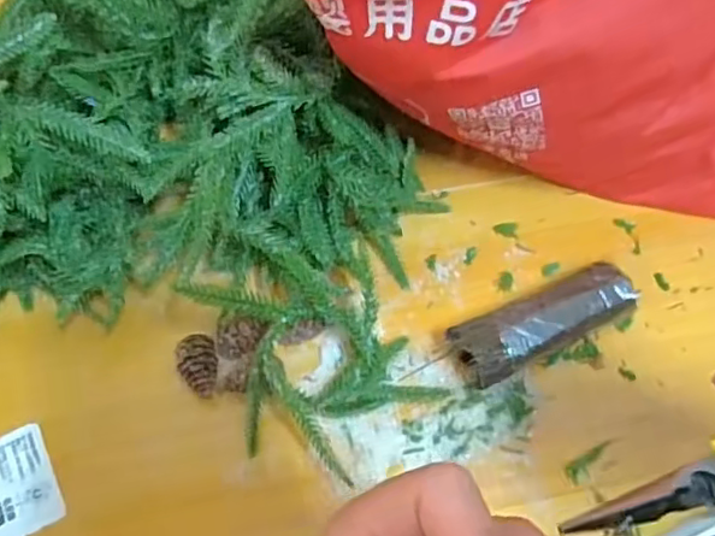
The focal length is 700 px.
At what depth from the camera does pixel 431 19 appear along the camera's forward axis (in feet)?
1.063

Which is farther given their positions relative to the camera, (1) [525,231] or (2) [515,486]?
(1) [525,231]

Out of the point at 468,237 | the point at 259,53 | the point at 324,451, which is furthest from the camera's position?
the point at 468,237

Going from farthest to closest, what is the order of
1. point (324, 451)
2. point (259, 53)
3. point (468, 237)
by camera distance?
point (468, 237)
point (259, 53)
point (324, 451)

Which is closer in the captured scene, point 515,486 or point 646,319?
point 515,486

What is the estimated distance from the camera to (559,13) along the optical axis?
351mm

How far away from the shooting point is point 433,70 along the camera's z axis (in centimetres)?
34.7

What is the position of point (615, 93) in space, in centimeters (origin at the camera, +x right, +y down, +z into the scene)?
(14.2, -9.6, 38.8)

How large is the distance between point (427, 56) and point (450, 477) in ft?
0.731

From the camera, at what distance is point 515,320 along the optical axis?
15.24 inches

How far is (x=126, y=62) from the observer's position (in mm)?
441

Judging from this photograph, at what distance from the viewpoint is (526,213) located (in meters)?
0.458

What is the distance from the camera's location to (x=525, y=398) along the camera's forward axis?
39.2cm

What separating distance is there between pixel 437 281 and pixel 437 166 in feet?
0.296

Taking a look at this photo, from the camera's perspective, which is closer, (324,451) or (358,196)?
(324,451)

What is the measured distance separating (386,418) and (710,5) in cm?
28.2

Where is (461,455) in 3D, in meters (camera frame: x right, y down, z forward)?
(0.056, 0.101, 0.376)

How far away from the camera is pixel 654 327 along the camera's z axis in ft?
1.360

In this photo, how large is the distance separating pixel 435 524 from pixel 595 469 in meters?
0.229

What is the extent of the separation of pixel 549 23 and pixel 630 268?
167mm

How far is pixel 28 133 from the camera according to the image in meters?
0.374

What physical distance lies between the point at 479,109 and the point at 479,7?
7.1 cm

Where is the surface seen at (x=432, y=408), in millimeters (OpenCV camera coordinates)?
(42, 78, 390)
